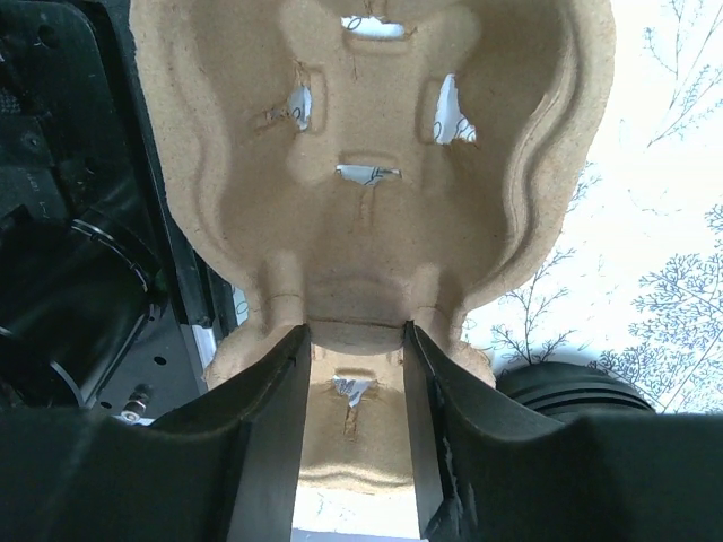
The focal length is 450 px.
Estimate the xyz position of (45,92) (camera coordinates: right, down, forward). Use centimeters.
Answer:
(-10.4, -6.0, 14.4)

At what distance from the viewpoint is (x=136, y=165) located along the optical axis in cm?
15.8

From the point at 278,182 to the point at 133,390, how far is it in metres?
0.164

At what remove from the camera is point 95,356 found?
0.485 ft

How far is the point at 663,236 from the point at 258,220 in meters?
0.146

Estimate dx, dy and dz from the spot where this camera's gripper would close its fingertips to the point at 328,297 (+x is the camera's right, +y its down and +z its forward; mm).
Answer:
(-9, -13, -15)

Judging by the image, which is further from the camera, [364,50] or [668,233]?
[668,233]

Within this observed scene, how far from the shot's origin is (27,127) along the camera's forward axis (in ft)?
0.495

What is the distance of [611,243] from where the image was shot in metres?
0.166

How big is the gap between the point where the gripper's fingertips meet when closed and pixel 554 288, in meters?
0.087

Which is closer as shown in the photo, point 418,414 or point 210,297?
point 418,414

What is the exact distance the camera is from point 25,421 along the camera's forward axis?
3.4 centimetres

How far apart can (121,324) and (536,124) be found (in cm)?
15.1

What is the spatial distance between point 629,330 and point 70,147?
0.233m

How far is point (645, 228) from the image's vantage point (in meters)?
0.162

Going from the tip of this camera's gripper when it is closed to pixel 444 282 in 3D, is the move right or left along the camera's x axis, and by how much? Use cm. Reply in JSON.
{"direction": "right", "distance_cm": 2.6}

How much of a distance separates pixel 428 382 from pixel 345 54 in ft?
0.311

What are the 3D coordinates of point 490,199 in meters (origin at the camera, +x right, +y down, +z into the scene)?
(0.035, -0.021, 0.119)

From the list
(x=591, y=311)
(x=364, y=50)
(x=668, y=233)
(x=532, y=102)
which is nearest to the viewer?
(x=532, y=102)

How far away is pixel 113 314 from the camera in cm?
15.8

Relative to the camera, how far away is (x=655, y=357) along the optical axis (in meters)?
0.201

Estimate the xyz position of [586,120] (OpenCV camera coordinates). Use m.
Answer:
(0.048, -0.033, 0.093)

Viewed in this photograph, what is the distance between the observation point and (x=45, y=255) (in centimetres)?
14.7

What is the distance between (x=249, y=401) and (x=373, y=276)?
0.192 ft

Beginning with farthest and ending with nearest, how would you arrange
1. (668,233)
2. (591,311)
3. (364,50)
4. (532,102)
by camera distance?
(591,311) > (668,233) > (364,50) > (532,102)

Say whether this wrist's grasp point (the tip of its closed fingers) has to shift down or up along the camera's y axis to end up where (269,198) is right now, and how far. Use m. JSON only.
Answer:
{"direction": "up", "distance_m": 0.043}

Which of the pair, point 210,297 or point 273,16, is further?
point 210,297
